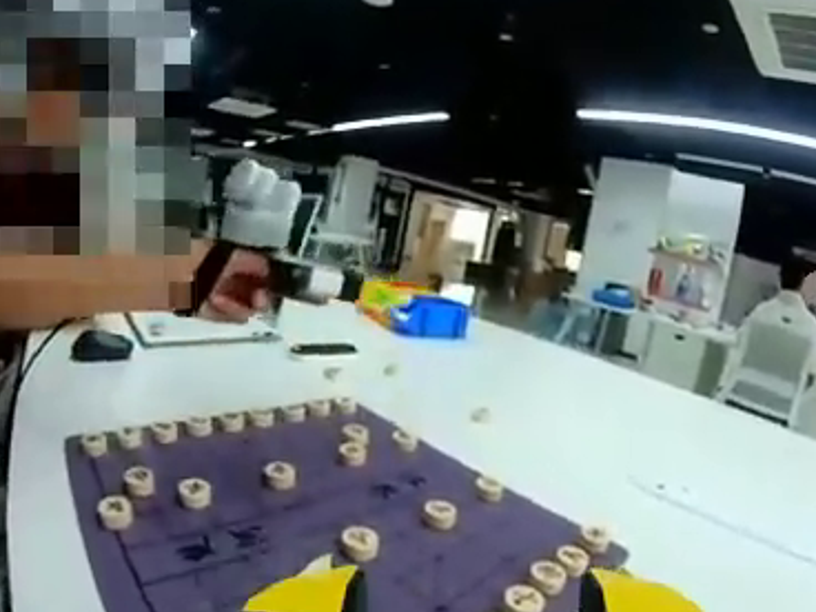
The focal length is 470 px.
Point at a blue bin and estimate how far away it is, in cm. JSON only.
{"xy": [429, 318], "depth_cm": 102.5}
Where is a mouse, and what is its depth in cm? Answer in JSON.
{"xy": [94, 347], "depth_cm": 49.3}
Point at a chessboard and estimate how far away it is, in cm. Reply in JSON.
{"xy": [457, 597], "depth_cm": 28.5}
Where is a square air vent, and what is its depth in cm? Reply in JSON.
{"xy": [812, 54], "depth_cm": 154.3}
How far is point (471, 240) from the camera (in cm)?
544.5
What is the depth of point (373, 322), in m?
1.08
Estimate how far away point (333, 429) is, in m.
0.50
